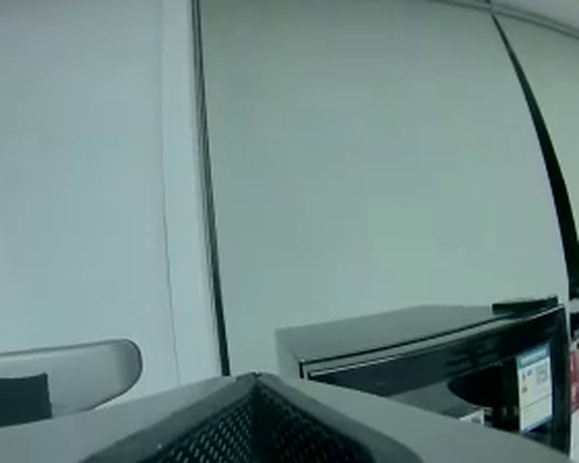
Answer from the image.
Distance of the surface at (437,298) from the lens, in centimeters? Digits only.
118
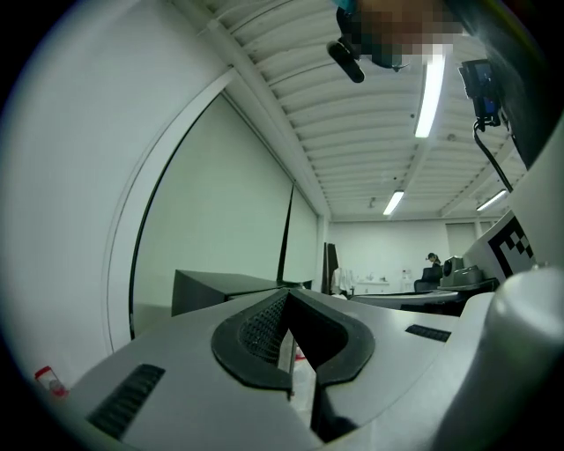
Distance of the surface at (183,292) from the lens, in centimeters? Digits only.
39
